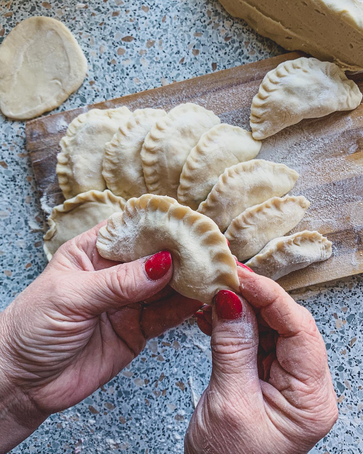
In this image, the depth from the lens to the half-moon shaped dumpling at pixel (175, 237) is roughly 26 centimeters.
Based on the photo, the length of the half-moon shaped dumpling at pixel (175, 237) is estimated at 7 centimeters.
